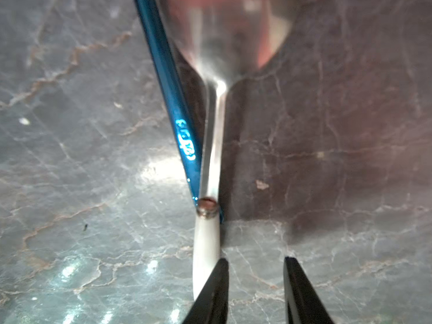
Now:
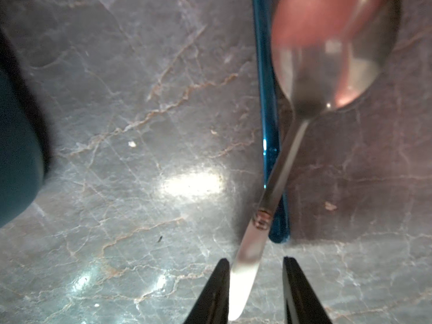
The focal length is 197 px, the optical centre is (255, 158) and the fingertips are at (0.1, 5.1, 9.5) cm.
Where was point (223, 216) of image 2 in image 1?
[149, 199]
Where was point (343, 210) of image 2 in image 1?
[276, 188]
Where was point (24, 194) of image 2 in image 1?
out of view
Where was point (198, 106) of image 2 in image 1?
[93, 73]
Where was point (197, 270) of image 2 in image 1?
[133, 257]
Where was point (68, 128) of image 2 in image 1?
out of view
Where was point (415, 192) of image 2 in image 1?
[347, 167]
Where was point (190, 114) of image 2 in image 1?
[85, 83]
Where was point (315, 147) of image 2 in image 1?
[236, 120]
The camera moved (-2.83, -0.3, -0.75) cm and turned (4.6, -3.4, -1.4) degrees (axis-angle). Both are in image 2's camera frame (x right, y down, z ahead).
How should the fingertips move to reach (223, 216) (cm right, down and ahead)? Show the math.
Same point in image 1: (149, 199)
Lens distortion: small
Corrected for the turn = (149, 199) rotated by (-4.6, 3.4, 1.4) degrees = (161, 212)
Disparity in x = 161 - 223 = -62 px
Pixels from centre = 161 - 255 = -94 px
Depth = (focal length × move right - pixels from centre × move ahead) / disparity = (197 × (-2.83) - (-94) × (-0.75)) / (-62) = (-557.51 - 70.5) / (-62) = -628.01 / (-62) = 10.1 cm
Right of the camera ≈ -1.7 cm
Down from the camera ≈ 2.7 cm
Offset = (right, down, depth) - fingertips = (-1.7, 2.7, 10.1) - (0.1, 5.1, 9.5) = (-1.8, -2.4, 0.6) cm
Between the fingers? no
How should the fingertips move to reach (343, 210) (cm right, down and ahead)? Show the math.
Same point in image 1: (276, 188)
Lens distortion: small
Corrected for the turn = (276, 188) rotated by (-4.6, 3.4, 1.4) degrees = (287, 205)
Disparity in x = 287 - 343 = -56 px
Pixels from centre = 287 - 255 = 32 px
Depth = (focal length × move right - pixels from centre × move ahead) / disparity = (197 × (-2.83) - 32 × (-0.75)) / (-56) = (-557.51 - (-24)) / (-56) = -533.51 / (-56) = 9.5 cm
Right of the camera ≈ 4.3 cm
Down from the camera ≈ 2.3 cm
Offset = (right, down, depth) - fingertips = (4.3, 2.3, 9.5) - (0.1, 5.1, 9.5) = (4.2, -2.8, 0.0) cm
Between the fingers? no
